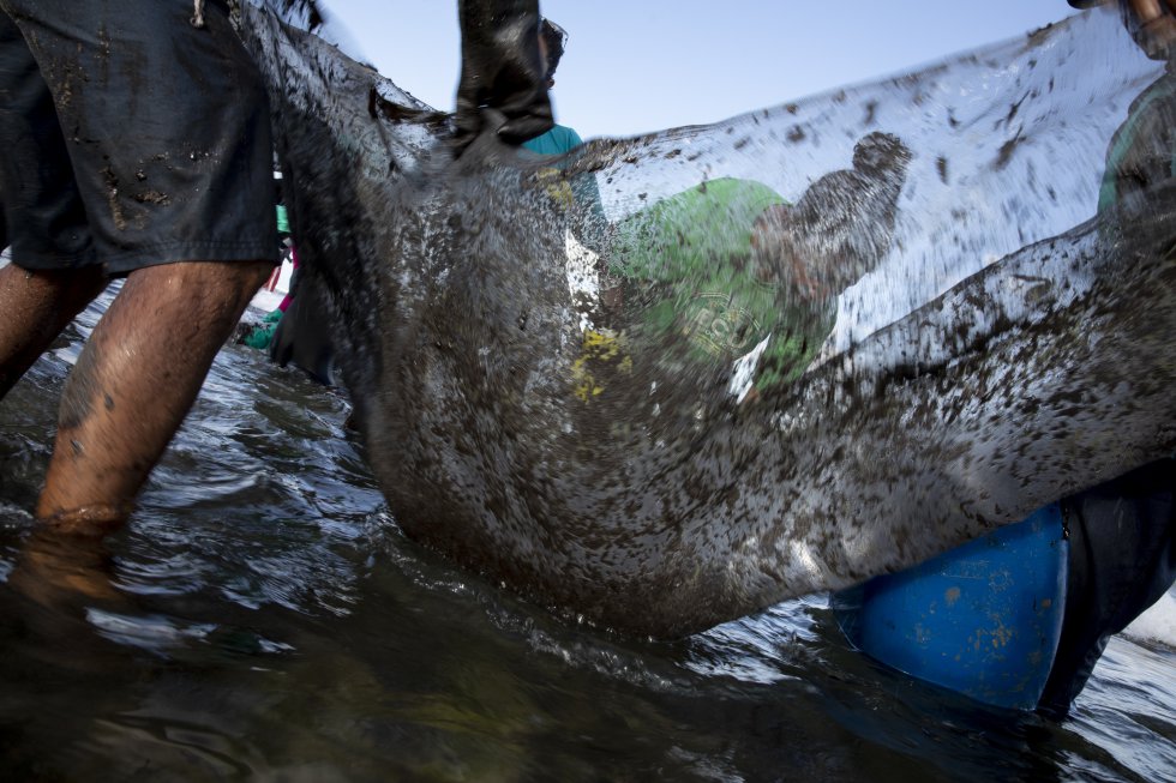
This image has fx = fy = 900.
what is distance of the blue bucket to the camera
Answer:
Around 1.226 m
Estimate how far the surface at 297,25 lies from the blue bucket seen at 971,614 in the physical scene.
Answer:
Around 1.273 m
Taking depth into account, what's the distance between the surface at 1021,381 and the surface at 927,289?
Answer:
Around 0.140 m
